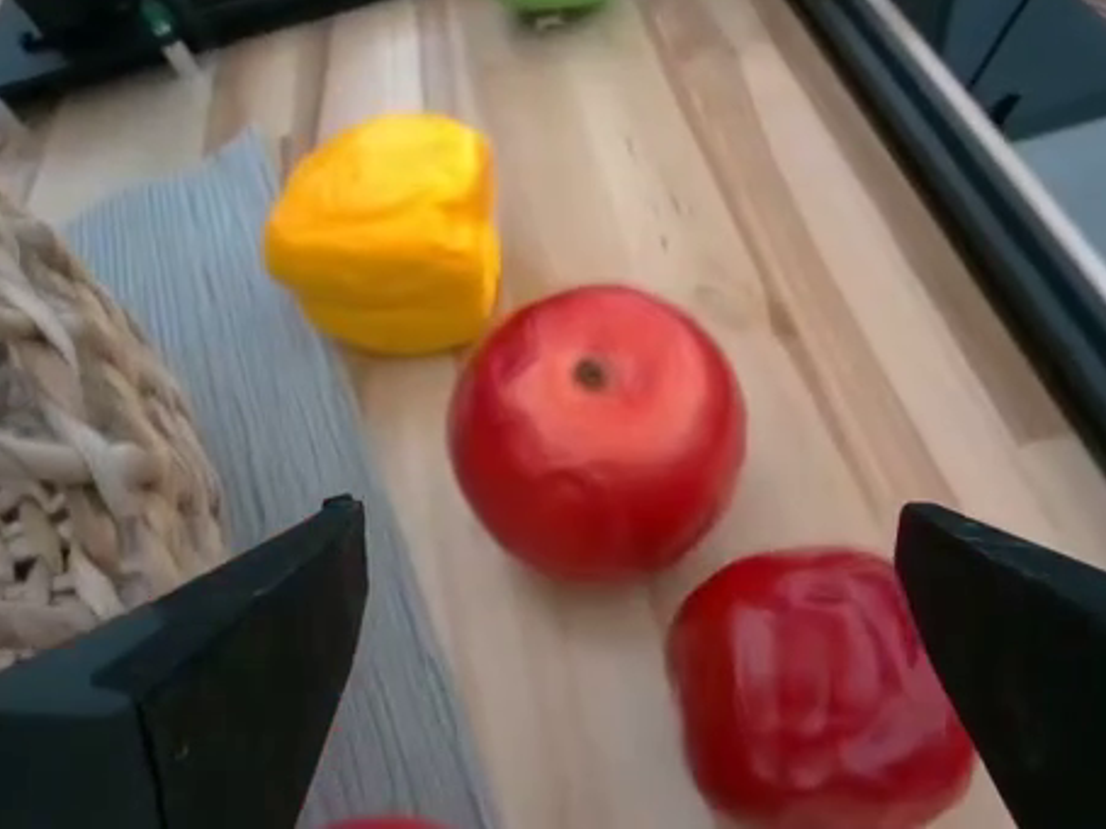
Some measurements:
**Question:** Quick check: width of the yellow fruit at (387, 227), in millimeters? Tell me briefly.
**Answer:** For the yellow fruit at (387, 227), the width is 75 millimeters.

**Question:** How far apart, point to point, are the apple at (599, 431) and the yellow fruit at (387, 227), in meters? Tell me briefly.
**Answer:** As the crow flies, the apple at (599, 431) to the yellow fruit at (387, 227) is 0.110 meters.

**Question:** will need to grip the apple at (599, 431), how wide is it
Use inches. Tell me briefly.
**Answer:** To fit around the apple at (599, 431), the fingers should spread 2.9 inches.

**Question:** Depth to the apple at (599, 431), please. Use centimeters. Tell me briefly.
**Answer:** The estimated depth of the apple at (599, 431) from the camera is 17.9 centimeters.

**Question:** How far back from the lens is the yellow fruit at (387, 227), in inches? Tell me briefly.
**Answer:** The range from the camera to the yellow fruit at (387, 227) is 9.7 inches.

